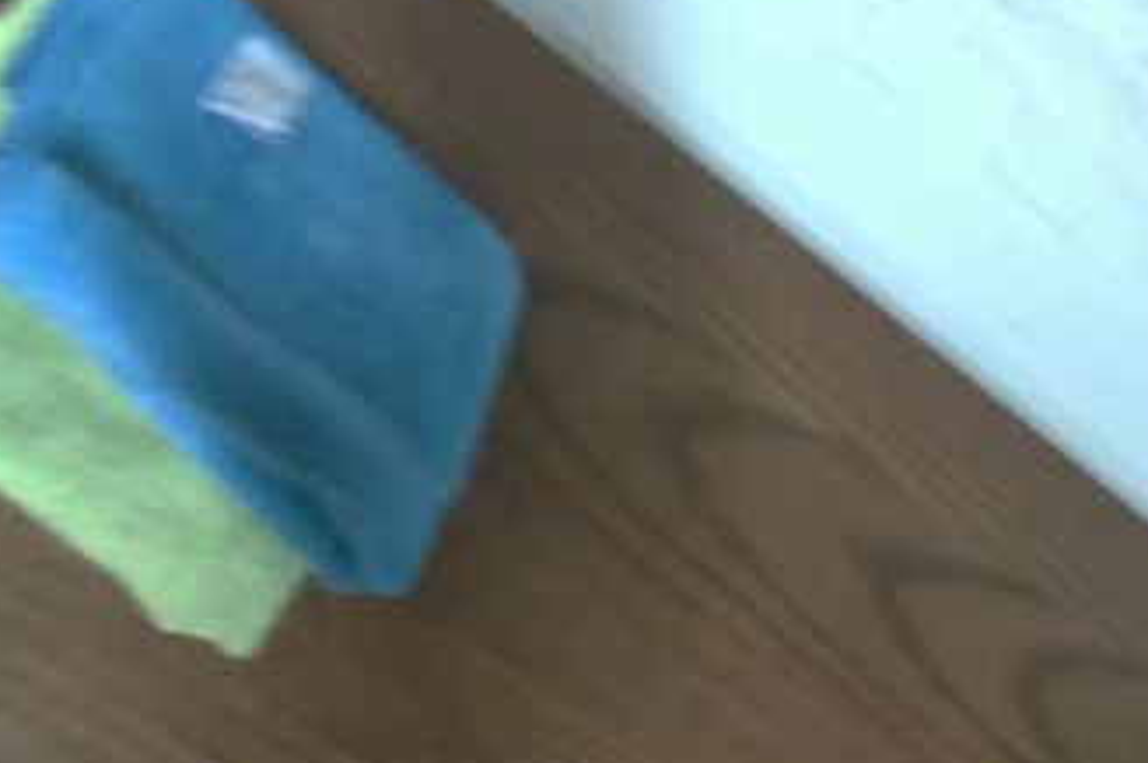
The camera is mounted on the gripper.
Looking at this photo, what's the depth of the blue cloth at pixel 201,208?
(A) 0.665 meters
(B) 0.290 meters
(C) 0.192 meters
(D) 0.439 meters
B
